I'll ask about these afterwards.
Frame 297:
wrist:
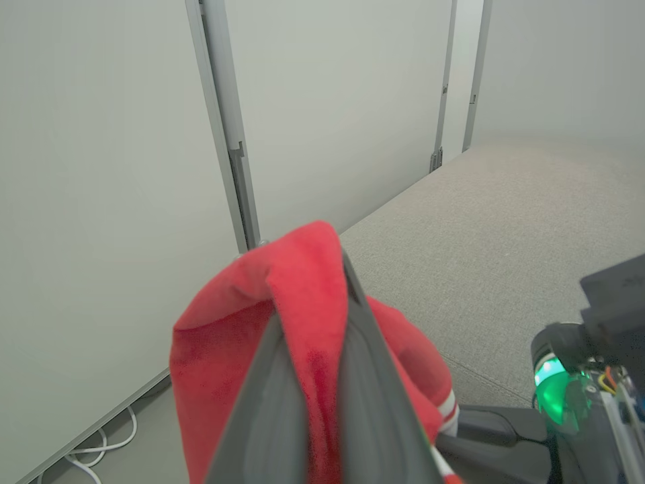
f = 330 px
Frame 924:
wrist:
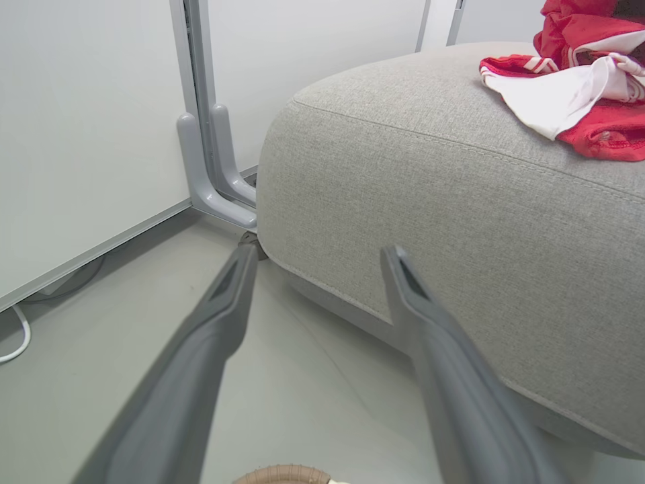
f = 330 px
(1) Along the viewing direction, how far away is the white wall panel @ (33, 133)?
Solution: 40 centimeters
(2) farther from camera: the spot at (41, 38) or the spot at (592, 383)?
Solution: the spot at (41, 38)
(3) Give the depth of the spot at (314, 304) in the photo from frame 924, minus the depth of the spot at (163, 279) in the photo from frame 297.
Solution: -10 centimeters
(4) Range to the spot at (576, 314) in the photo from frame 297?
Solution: 41 centimeters
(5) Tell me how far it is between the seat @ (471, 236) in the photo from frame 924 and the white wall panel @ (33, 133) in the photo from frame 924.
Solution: 52 centimeters
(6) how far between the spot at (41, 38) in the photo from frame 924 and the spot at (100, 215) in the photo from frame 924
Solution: 25 centimeters
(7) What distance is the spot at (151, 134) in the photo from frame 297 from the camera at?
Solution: 56 centimeters
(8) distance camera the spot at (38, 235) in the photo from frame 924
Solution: 45 centimeters
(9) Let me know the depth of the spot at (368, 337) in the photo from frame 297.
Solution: 7 centimeters
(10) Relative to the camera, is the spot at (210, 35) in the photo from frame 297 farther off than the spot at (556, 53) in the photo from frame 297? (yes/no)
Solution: no
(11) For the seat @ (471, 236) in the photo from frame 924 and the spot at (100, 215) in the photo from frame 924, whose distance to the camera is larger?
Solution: the spot at (100, 215) in the photo from frame 924
